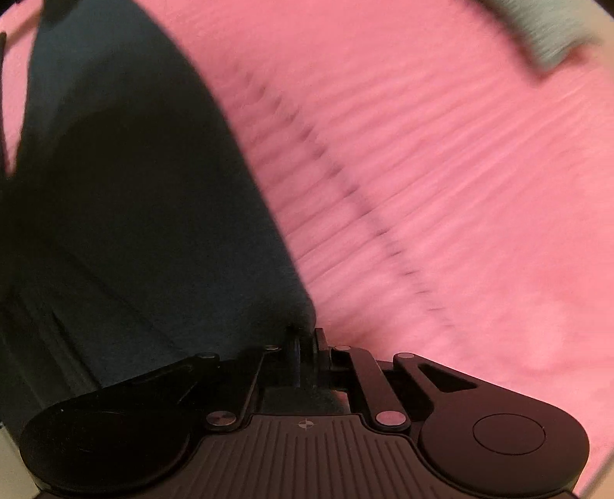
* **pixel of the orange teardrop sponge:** no orange teardrop sponge visible
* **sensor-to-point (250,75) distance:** 0.206 metres
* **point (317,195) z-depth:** 0.201 metres
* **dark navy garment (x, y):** (113,191)
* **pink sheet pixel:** (460,191)
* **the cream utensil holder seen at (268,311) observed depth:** not in this picture
